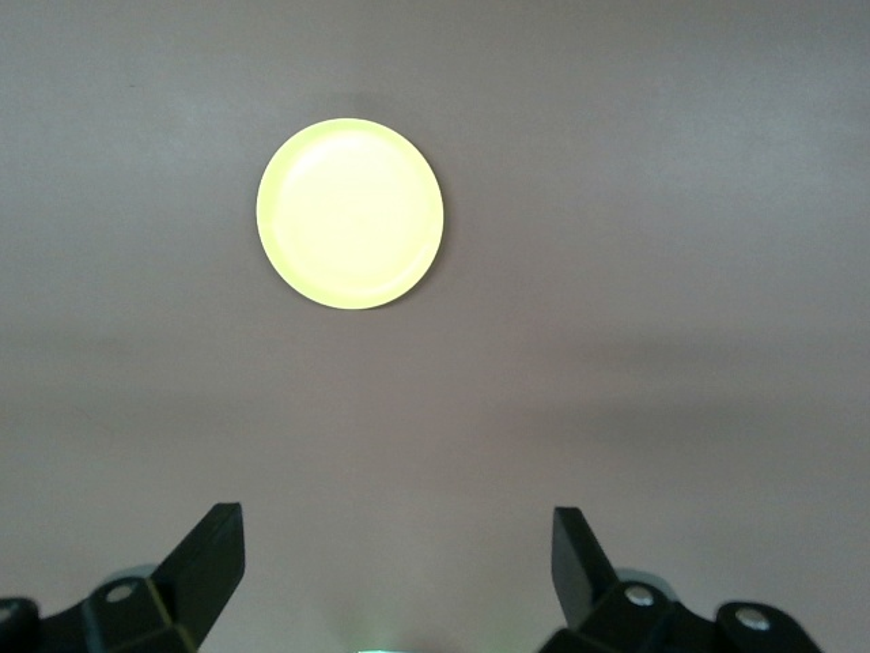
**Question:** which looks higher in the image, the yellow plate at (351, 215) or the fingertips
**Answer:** The yellow plate at (351, 215) is higher in the image.

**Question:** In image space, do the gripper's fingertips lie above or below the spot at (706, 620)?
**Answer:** In the image, the gripper's fingertips are above the spot at (706, 620).

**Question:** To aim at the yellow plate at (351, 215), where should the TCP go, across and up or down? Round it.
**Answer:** Approximately 7cm to the left and 13cm up.

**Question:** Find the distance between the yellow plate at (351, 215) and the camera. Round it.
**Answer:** It's roughly 53cm from the lens.

